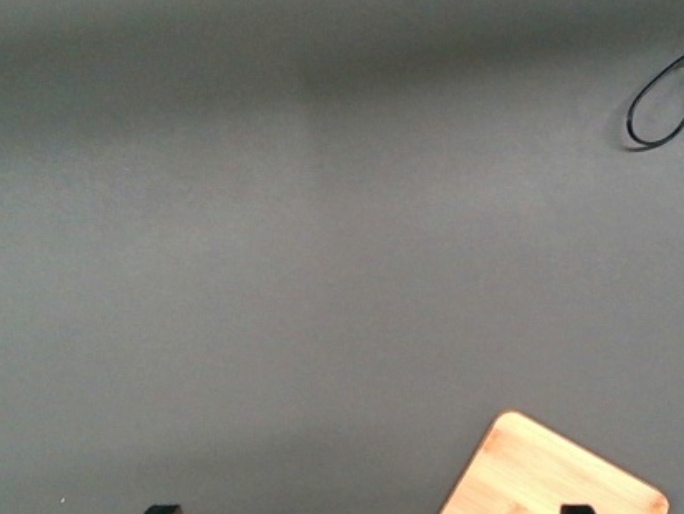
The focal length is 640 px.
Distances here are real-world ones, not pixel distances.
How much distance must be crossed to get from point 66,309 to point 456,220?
0.343m

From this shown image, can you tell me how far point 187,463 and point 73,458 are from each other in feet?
0.337

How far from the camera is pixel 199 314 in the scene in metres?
0.555

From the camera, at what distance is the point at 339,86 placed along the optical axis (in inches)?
21.15

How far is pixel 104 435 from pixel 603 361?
0.433m

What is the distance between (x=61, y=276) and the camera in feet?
1.876

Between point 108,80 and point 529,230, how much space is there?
0.373m

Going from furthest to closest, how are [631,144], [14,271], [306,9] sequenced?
[14,271] → [306,9] → [631,144]

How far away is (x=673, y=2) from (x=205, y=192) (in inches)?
16.13

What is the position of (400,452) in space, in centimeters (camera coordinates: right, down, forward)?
(5.0, 16.6, 53.2)

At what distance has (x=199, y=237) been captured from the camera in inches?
21.84

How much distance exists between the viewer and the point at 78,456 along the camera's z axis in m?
0.572

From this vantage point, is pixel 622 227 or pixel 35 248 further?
pixel 35 248

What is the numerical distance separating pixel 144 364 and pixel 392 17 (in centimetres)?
35.8

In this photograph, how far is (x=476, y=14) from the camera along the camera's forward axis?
52.1cm

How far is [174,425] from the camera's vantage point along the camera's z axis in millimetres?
560

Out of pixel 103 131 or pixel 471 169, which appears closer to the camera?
pixel 471 169

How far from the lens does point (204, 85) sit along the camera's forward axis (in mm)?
553

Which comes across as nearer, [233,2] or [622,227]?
[622,227]

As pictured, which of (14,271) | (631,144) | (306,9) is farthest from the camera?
(14,271)

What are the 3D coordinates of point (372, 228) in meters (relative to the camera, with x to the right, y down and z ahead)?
(0.026, -0.023, 0.534)

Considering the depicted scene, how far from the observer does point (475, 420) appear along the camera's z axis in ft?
1.716

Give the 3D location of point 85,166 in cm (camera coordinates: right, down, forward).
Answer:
(-21.6, -7.6, 56.8)
